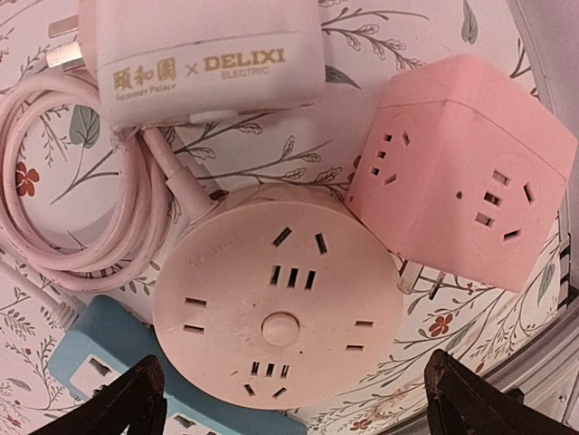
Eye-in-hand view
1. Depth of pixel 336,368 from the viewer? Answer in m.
I'd estimate 0.121 m.
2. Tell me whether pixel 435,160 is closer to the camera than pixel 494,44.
yes
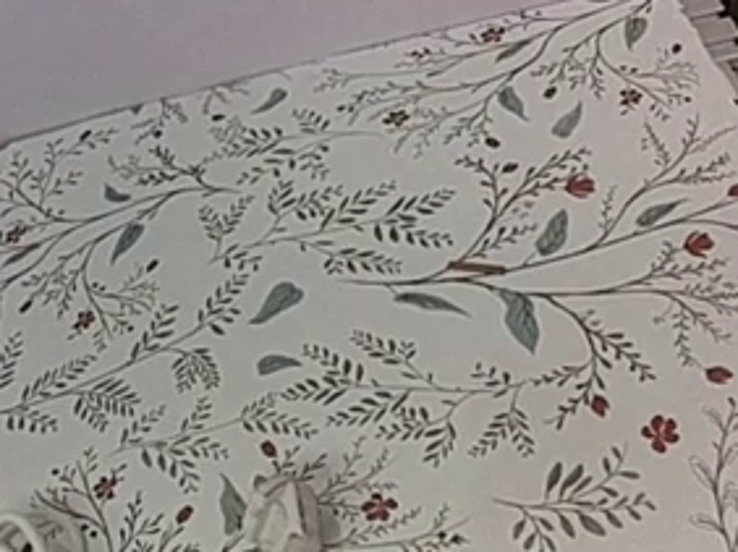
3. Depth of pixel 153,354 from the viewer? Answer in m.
I'd estimate 0.470 m.
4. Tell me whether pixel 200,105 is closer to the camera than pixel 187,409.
no
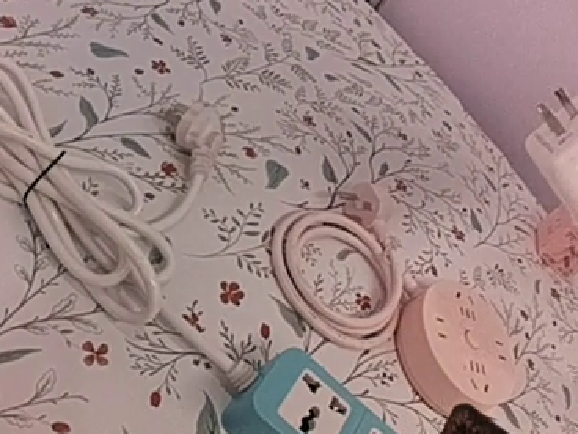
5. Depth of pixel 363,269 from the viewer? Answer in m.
I'd estimate 0.390 m.
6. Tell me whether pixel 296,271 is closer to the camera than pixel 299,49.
yes
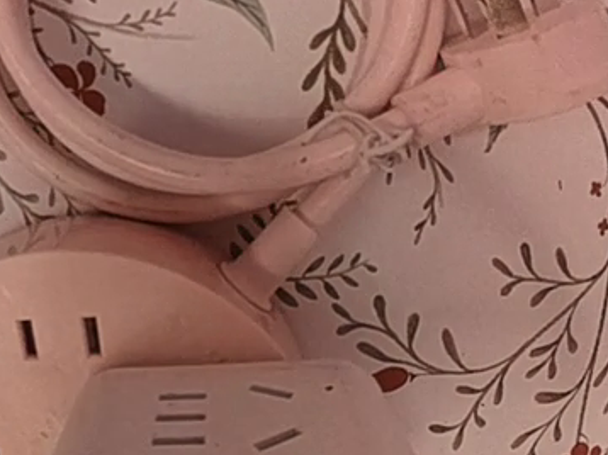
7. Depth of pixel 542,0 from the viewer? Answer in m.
I'd estimate 0.126 m.
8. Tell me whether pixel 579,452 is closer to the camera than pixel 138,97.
no
